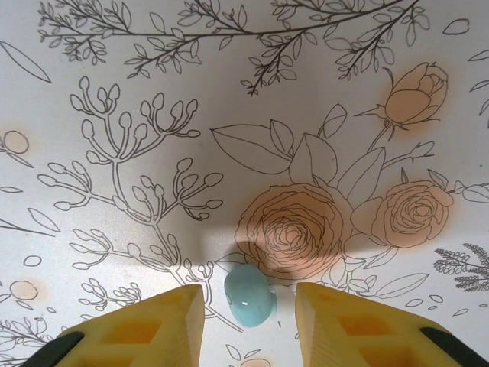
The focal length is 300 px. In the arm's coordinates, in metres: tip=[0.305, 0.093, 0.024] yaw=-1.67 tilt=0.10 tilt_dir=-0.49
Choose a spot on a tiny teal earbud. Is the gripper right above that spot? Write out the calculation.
Tiny teal earbud: pixel (252, 301)
Where the gripper would land: (249, 280)
Offset right in the image ≈ 0.001 m
Offset up in the image ≈ -0.006 m
Image right, in the arm's axes = (cos(yaw), sin(yaw)) = (cos(-1.67), sin(-1.67)) = (-0.099, -0.995)
Image up, in the arm's axes = (-sin(yaw), cos(yaw)) = (0.995, -0.099)
Move = offset right * image right + offset up * image up = 0.001 * (-0.099, -0.995) + (-0.006) * (0.995, -0.099) = (-0.006, 0.000) m
Target = tip + move = (0.305, 0.093) + (-0.006, 0.000) = (0.299, 0.093) m
Distance to move = sqrt((-0.006)^2 + 0.000^2) = 0.006 m
Lined up (within 0.02 m)? 0.006 < 0.02, so yes
